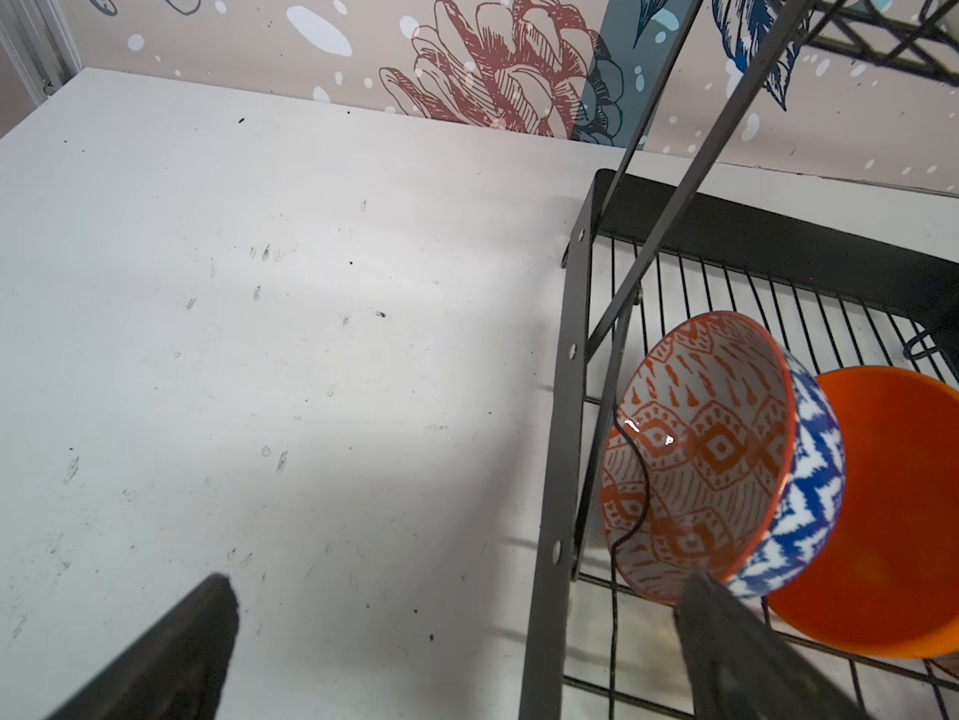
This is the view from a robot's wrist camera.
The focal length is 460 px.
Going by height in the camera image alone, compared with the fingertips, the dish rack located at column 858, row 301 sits higher.
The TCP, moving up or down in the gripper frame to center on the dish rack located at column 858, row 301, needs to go 0.058 metres down.
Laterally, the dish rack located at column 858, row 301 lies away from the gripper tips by 0.338 metres to the right.
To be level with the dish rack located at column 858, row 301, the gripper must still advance 0.279 metres.
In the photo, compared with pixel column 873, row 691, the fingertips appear higher.
